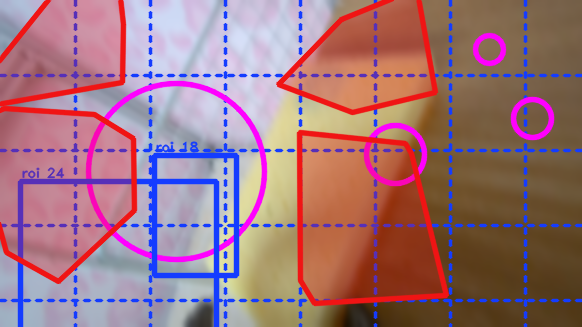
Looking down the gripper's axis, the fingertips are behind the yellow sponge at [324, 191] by 1.0 inches.
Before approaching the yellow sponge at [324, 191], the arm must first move 0.7 inches to the right and 1.3 inches up.
